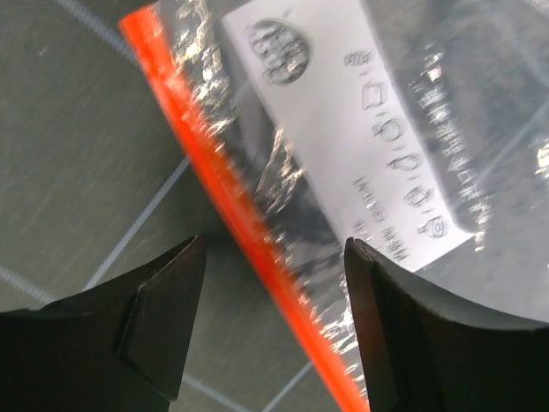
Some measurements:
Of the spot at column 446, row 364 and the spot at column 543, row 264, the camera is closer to the spot at column 446, row 364.
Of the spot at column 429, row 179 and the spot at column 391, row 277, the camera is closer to the spot at column 391, row 277.
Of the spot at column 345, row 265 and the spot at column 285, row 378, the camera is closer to the spot at column 345, row 265.
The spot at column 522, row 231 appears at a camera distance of 16.6 centimetres.
